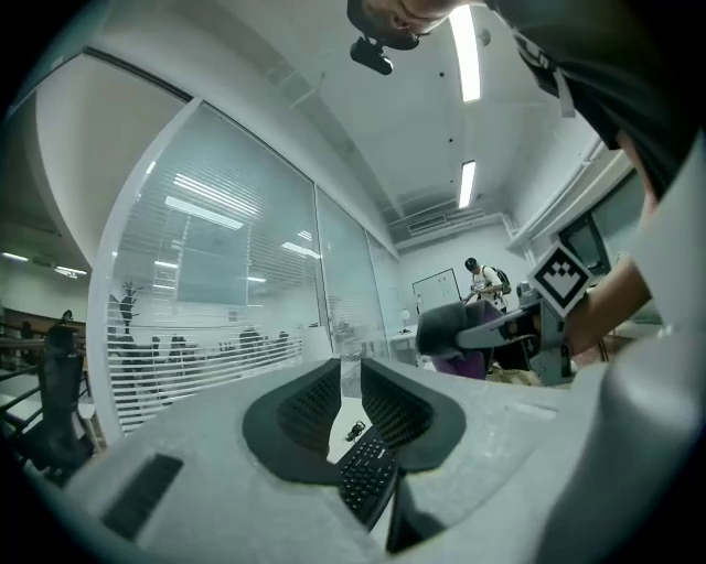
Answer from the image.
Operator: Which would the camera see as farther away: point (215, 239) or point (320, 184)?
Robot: point (320, 184)
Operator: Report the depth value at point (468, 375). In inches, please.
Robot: approx. 7.6 inches
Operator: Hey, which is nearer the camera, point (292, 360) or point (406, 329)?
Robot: point (292, 360)
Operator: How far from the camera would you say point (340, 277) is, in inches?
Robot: approx. 54.8 inches
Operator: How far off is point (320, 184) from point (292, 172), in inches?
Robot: approx. 13.7 inches
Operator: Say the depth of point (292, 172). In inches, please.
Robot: approx. 44.6 inches
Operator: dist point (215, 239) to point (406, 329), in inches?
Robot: approx. 94.1 inches
